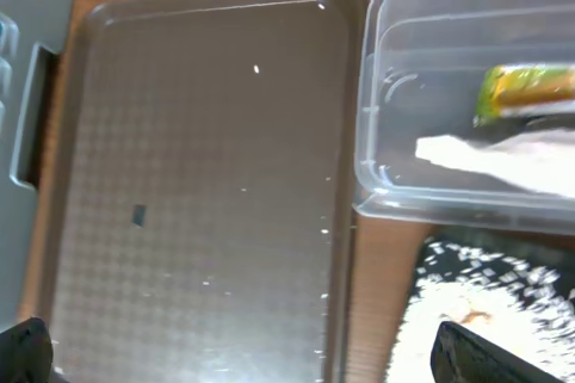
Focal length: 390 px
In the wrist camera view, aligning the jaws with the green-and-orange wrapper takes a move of 20.6 cm to the right and 3.9 cm up.
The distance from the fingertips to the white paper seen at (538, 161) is 27.2 cm.
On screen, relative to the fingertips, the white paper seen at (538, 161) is higher.
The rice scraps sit 26.3 cm from the gripper's fingertips.
